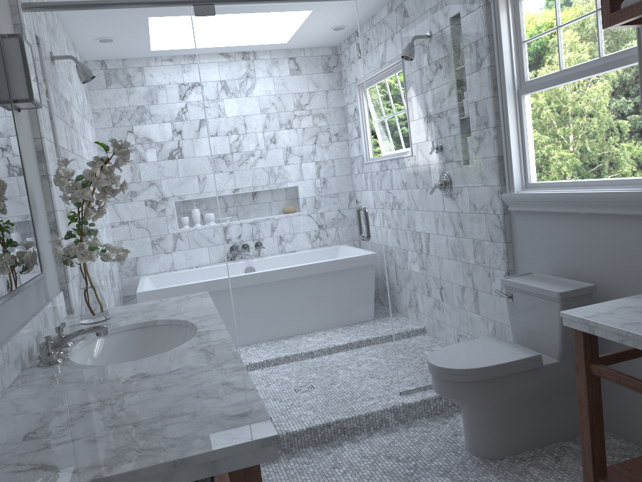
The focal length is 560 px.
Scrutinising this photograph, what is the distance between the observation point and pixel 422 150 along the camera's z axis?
6318mm

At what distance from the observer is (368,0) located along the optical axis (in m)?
7.12

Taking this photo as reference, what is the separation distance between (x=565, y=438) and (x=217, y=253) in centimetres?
472

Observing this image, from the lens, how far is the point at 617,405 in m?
2.53

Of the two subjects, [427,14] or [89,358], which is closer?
[89,358]

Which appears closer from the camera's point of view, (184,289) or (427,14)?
(184,289)

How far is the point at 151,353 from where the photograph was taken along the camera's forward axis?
2.06m

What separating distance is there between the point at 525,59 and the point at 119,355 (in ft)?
7.96

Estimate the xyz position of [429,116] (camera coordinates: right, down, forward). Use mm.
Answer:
(1244, -1431, 6393)

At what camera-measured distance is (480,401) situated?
241cm

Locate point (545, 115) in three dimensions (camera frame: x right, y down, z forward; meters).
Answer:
(5.59, -3.12, 13.86)

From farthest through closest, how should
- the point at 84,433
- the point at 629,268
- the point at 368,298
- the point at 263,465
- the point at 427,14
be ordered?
the point at 427,14, the point at 368,298, the point at 263,465, the point at 629,268, the point at 84,433

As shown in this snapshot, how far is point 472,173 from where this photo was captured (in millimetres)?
5919

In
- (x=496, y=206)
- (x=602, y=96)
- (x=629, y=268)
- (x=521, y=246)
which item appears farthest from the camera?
(x=602, y=96)

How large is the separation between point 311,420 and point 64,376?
1579mm

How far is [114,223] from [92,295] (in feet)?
15.7

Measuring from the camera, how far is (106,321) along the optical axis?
2234 mm

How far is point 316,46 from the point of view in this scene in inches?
306

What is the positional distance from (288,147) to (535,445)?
528 cm

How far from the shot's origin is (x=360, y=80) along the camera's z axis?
24.1 ft

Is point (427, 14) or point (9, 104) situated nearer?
point (9, 104)

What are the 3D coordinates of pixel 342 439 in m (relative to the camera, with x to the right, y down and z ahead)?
(0.11, 1.02, 2.85)

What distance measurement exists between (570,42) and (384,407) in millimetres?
13417
